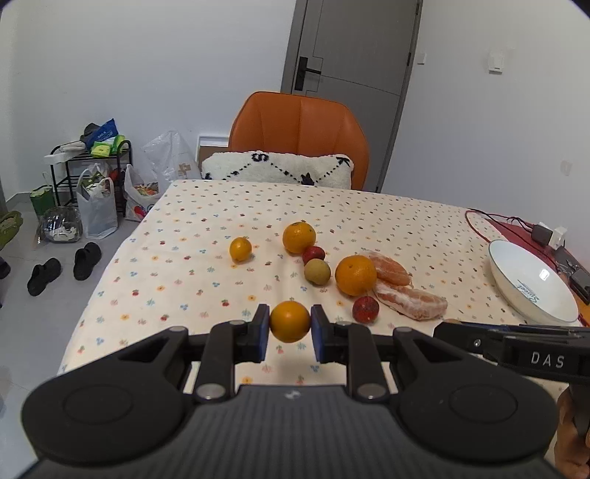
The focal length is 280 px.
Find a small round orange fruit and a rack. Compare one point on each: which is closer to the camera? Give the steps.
Small round orange fruit: at (355, 275), depth ≈ 26.0 cm
Rack: at (124, 157), depth ≈ 154.3 cm
Comparison: 26.0 < 154.3
Closer: small round orange fruit
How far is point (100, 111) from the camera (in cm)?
140.1
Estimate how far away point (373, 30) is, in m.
1.380
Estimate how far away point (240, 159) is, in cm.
74.3
